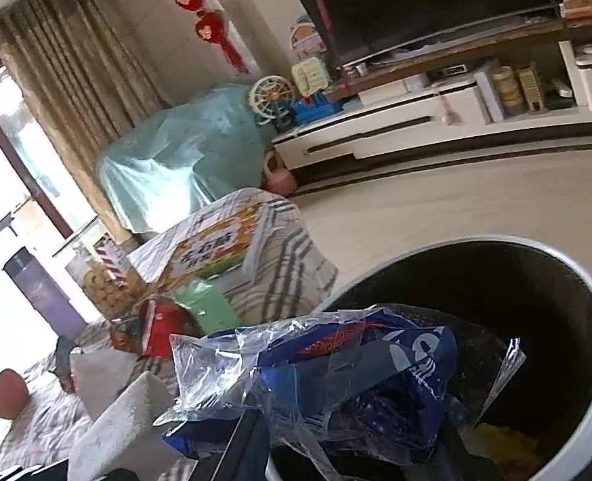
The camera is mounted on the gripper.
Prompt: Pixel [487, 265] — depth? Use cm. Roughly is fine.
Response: around 25 cm

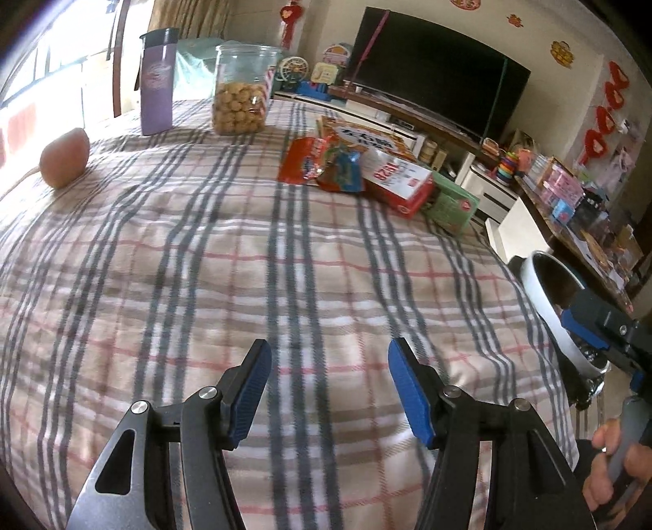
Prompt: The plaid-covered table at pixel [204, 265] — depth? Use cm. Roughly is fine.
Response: around 15 cm

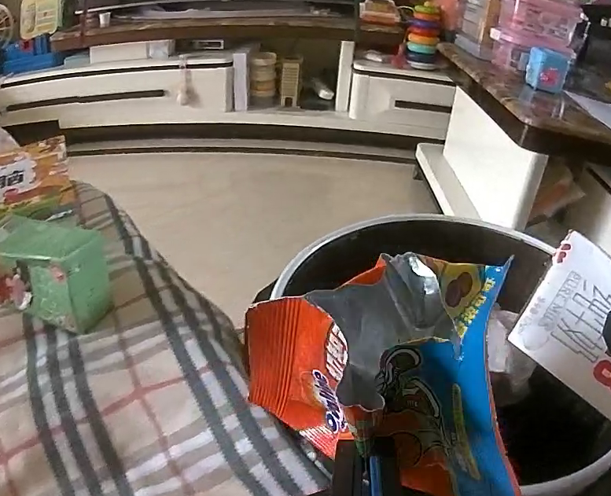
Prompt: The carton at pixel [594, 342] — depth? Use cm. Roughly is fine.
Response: around 13 cm

